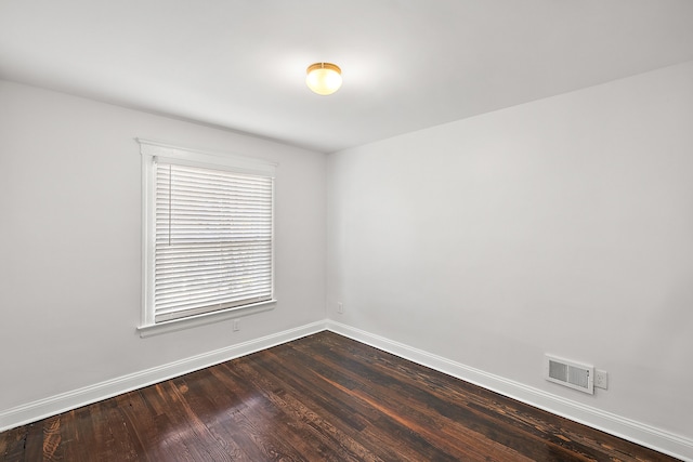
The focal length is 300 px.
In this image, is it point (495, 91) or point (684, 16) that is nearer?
point (684, 16)

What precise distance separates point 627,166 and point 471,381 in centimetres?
218

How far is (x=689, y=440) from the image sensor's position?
193cm

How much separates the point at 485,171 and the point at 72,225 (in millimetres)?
3566

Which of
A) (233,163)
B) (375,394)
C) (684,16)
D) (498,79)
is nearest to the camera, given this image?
(684,16)

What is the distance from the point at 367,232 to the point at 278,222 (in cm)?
113

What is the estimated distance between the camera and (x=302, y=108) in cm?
272

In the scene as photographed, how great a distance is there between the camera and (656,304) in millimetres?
2047

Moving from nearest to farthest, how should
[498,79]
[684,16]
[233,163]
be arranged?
[684,16] < [498,79] < [233,163]

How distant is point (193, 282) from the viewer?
311 centimetres

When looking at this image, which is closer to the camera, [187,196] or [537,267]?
[537,267]

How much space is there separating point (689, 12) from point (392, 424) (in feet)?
9.69

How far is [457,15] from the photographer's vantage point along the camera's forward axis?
154 centimetres

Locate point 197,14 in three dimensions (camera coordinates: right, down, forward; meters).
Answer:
(-0.75, -1.09, 1.53)

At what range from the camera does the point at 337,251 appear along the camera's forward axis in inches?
168

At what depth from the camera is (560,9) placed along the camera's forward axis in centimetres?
149

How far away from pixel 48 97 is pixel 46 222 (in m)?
0.96

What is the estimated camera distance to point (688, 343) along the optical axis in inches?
76.6

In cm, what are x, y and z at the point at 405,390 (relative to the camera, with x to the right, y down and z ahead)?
(53, 144, 276)

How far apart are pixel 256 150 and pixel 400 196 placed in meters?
1.77

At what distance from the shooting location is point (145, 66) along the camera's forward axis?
6.64 feet

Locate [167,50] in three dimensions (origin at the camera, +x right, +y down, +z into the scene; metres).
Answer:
(-1.08, -1.09, 1.84)

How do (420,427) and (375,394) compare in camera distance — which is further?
(375,394)
